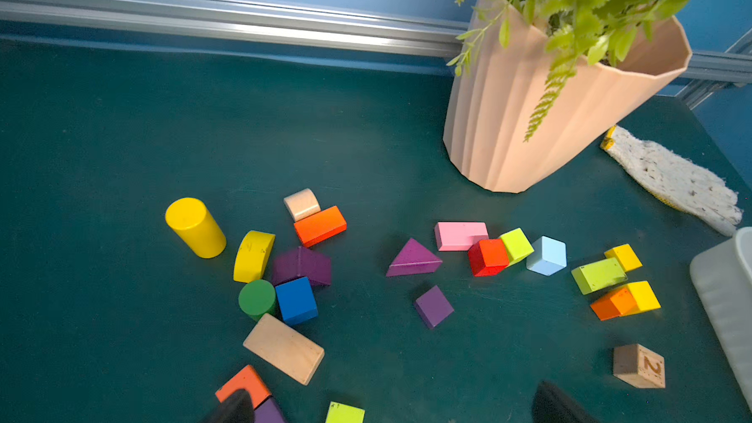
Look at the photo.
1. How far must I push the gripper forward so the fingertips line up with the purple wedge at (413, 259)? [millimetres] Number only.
179
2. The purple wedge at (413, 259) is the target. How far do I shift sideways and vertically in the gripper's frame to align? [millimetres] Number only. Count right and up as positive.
[+22, -63]
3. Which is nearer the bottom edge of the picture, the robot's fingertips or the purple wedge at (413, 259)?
the robot's fingertips
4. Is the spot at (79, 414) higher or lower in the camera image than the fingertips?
lower
